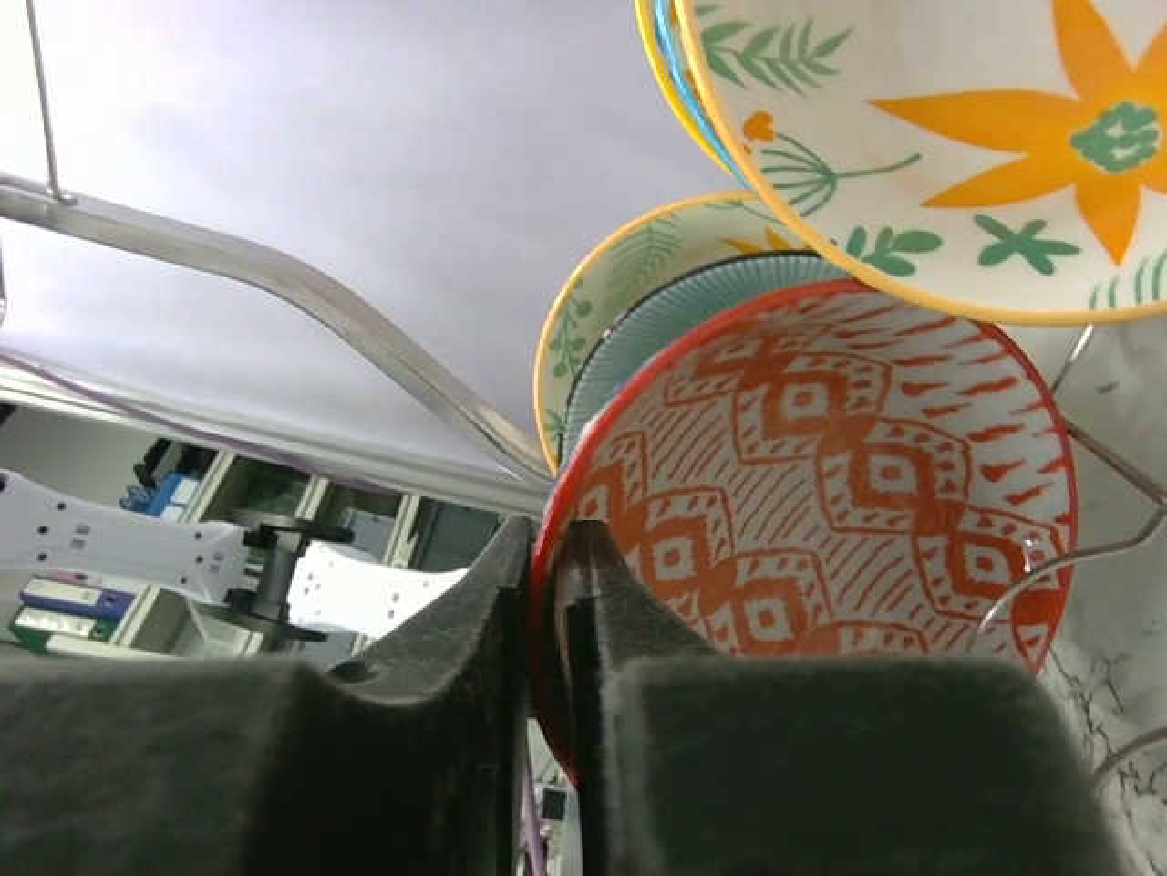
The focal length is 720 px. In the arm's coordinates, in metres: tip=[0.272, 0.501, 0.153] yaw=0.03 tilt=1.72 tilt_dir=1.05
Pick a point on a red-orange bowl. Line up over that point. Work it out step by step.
Red-orange bowl: at (821, 495)
Spot straight below the gripper: (1056, 658)
Error right in the picture ≈ 0.016 m, ignoring height (the point only appears left of the landing spot because of the viewpoint)
Error up in the picture ≈ 0.022 m
Picture right, in the arm's axes = (cos(yaw), sin(yaw)) = (cos(0.03), sin(0.03)) = (1.000, 0.030)
Picture up, in the arm's axes = (-sin(yaw), cos(yaw)) = (-0.030, 1.000)
Move = error right × picture right + error up × picture up = 0.016 × (1.000, 0.030) + 0.022 × (-0.030, 1.000) = (0.015, 0.022) m
Goal = tip + move = (0.272, 0.501) + (0.015, 0.022) = (0.287, 0.523) m
Length of the move = √(0.015² + 0.022²) = 0.027 m
Lined up to begin with (within 0.02 m)? 0.027 ≥ 0.02, so no
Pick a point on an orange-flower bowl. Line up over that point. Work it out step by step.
Orange-flower bowl: at (949, 148)
Spot straight below the gripper: (1056, 658)
Error right in the picture ≈ 0.093 m, ignoring height (the point only appears left of the landing spot because of the viewpoint)
Error up in the picture ≈ 0.014 m
Picture right, in the arm's axes = (cos(yaw), sin(yaw)) = (cos(0.03), sin(0.03)) = (1.000, 0.030)
Picture up, in the arm's axes = (-sin(yaw), cos(yaw)) = (-0.030, 1.000)
Move = error right × picture right + error up × picture up = 0.093 × (1.000, 0.030) + 0.014 × (-0.030, 1.000) = (0.093, 0.017) m
Goal = tip + move = (0.272, 0.501) + (0.093, 0.017) = (0.365, 0.518) m
Length of the move = √(0.093² + 0.017²) = 0.095 m
Lined up to begin with (within 0.02 m)? 0.095 ≥ 0.02, so no
